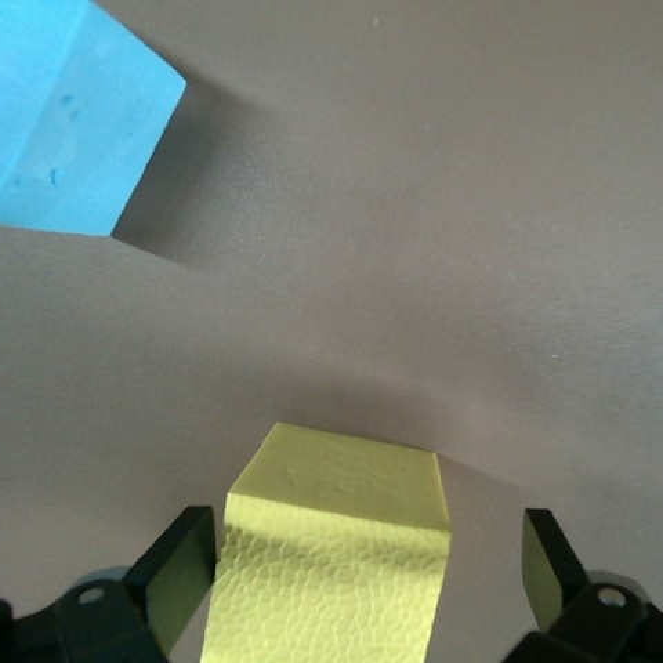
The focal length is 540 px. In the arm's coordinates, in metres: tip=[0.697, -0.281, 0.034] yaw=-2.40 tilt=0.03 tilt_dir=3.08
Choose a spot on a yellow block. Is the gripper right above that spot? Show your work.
Yellow block: pixel (332, 567)
Going straight down, the gripper lands at: (368, 539)
Error right in the image ≈ -0.008 m
Error up in the image ≈ 0.005 m, after correcting for the viewing angle (in raw pixels, the point is below the landing spot)
Image right, in the arm's axes = (cos(yaw), sin(yaw)) = (cos(-2.40), sin(-2.40)) = (-0.737, -0.675)
Image up, in the arm's axes = (-sin(yaw), cos(yaw)) = (0.675, -0.737)
Move = error right × image right + error up × image up = -0.008 × (-0.737, -0.675) + 0.005 × (0.675, -0.737) = (0.009, 0.002) m
Target = tip + move = (0.697, -0.281) + (0.009, 0.002) = (0.706, -0.279) m
Length of the move = √(0.009² + 0.002²) = 0.009 m
Lined up (within 0.02 m)? 0.009 < 0.02, so yes
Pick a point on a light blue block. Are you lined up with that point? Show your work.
Light blue block: pixel (68, 102)
Going straight down, the gripper lands at: (368, 539)
Error right in the image ≈ -0.072 m
Error up in the image ≈ 0.126 m
Image right, in the arm's axes = (cos(yaw), sin(yaw)) = (cos(-2.40), sin(-2.40)) = (-0.737, -0.675)
Image up, in the arm's axes = (-sin(yaw), cos(yaw)) = (0.675, -0.737)
Move = error right × image right + error up × image up = -0.072 × (-0.737, -0.675) + 0.126 × (0.675, -0.737) = (0.138, -0.044) m
Target = tip + move = (0.697, -0.281) + (0.138, -0.044) = (0.835, -0.325) m
Length of the move = √(0.138² + (-0.044)²) = 0.145 m
Lined up (within 0.02 m)? 0.145 ≥ 0.02, so no
